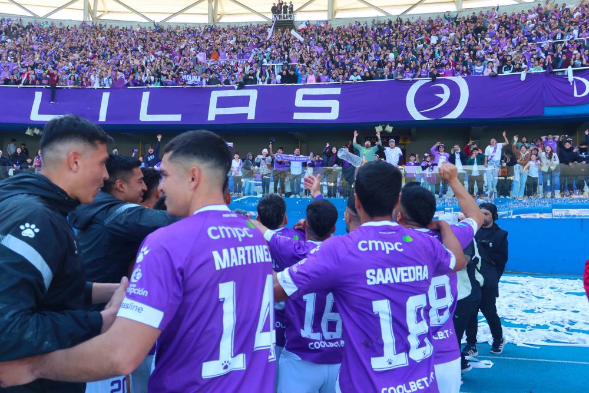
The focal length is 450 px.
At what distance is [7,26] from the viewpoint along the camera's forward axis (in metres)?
28.9

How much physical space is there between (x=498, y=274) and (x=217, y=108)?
15750mm

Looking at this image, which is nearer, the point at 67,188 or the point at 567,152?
the point at 67,188

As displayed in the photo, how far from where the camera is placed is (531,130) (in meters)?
21.3

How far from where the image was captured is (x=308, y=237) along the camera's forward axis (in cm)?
348

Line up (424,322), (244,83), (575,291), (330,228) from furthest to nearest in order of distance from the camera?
1. (244,83)
2. (575,291)
3. (330,228)
4. (424,322)

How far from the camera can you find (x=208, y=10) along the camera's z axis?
108 ft

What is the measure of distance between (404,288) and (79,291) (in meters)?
1.57

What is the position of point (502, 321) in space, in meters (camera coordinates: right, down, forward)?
(3.77, 2.27, 8.19)

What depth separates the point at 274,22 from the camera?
90.0 feet

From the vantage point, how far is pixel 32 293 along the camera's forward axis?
5.26ft

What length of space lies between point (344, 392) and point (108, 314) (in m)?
1.24

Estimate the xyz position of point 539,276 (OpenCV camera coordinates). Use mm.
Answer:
(7234, 2345, 13281)

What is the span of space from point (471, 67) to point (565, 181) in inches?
285

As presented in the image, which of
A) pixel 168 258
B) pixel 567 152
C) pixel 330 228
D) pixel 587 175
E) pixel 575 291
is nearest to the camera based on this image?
pixel 168 258

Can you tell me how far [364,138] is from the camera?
75.7ft

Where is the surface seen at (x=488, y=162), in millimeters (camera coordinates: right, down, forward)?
(6595, -1141, 15305)

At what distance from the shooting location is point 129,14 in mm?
35438

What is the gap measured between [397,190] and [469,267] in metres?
3.82

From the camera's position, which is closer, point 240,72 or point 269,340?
point 269,340

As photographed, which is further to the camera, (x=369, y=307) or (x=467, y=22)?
(x=467, y=22)

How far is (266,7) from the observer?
34062 millimetres

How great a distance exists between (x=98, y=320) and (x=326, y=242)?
1127mm
